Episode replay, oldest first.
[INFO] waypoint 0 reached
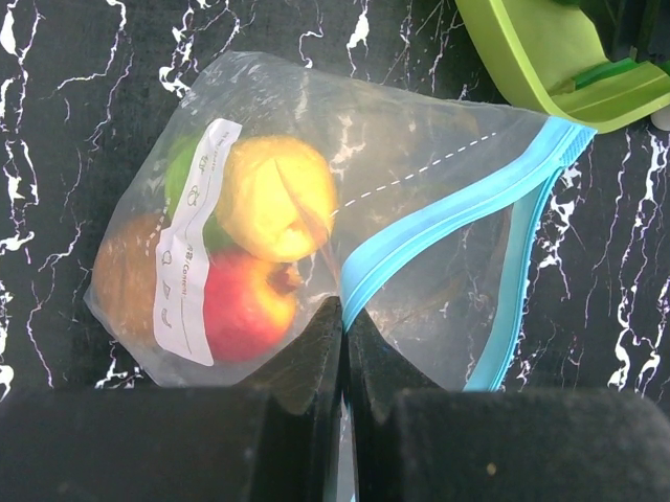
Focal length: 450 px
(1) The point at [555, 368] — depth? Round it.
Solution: ~45 centimetres
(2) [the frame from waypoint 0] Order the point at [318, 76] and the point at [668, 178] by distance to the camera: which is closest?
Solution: the point at [318, 76]
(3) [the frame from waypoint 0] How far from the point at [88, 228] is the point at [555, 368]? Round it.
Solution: ~44 centimetres
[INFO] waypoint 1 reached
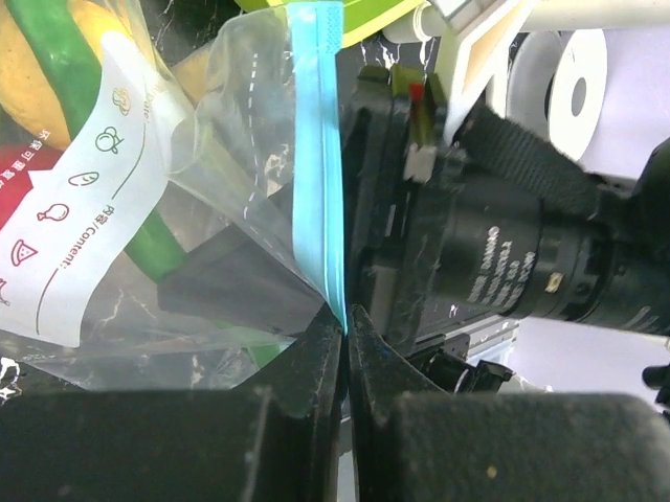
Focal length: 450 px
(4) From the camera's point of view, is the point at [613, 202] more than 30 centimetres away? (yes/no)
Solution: no
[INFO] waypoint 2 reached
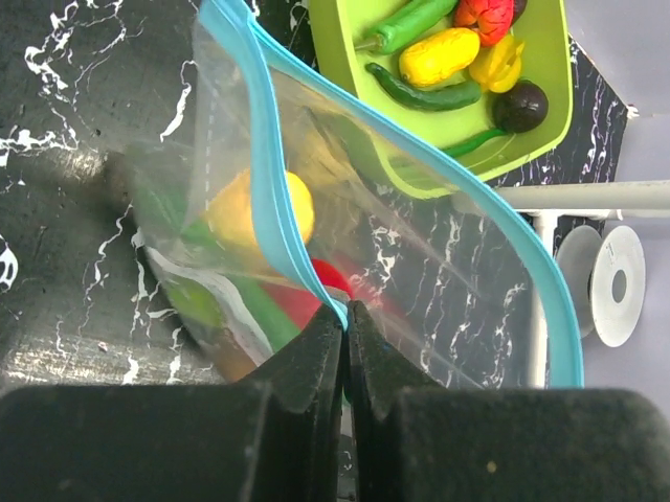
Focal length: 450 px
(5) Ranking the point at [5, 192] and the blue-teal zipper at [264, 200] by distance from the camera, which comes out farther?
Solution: the point at [5, 192]
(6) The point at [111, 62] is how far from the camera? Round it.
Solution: ~34 centimetres
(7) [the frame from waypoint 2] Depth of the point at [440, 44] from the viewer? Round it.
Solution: ~49 centimetres
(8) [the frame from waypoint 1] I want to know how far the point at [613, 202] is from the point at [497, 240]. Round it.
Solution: ~4 centimetres
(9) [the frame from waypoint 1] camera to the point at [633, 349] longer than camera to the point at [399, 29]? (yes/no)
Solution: yes
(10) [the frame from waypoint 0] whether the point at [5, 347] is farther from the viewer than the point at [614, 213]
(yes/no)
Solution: no
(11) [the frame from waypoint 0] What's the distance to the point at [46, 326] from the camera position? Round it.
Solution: ~34 centimetres
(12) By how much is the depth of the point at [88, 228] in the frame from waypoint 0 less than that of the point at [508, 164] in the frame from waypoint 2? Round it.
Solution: 17 centimetres
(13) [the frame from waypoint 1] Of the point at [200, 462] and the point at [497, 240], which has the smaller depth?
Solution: the point at [200, 462]
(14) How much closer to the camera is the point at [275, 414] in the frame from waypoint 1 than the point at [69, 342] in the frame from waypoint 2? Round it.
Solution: 30 centimetres
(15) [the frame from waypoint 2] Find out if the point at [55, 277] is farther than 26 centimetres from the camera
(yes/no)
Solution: yes
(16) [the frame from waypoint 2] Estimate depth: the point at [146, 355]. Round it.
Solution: ~37 centimetres
